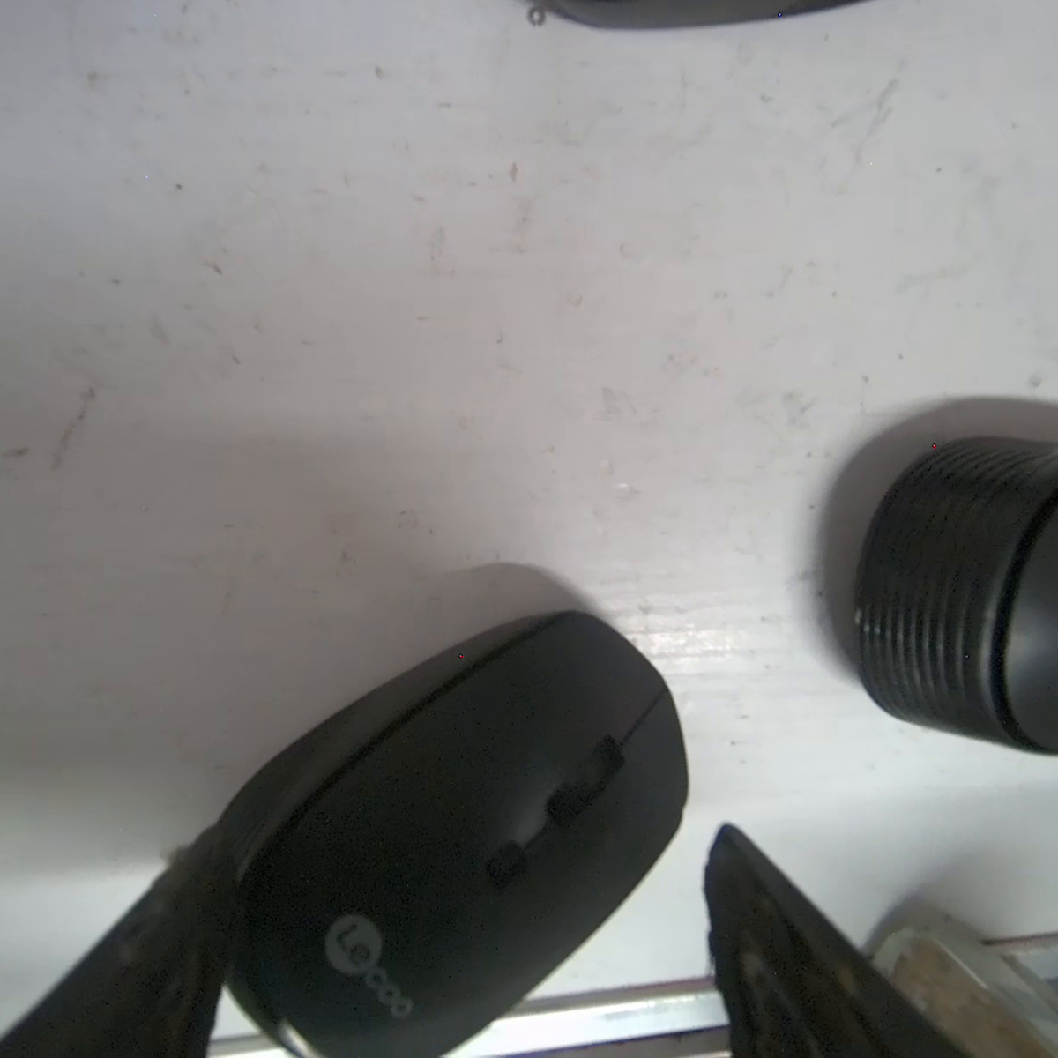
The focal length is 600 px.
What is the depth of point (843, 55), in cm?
11.6
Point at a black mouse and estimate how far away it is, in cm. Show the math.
Location: (450, 831)
Edge pixels: (236, 996), (664, 684)
Size in the image = √((664 − 236)² + (996 − 684)²) = 530 px
Actual size ≈ 9.0 cm
Depth = focal length × actual size ÷ size in the image = 600 × 9.0 ÷ 530 = 10.2 cm
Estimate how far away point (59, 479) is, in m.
0.11
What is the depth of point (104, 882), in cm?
12.2
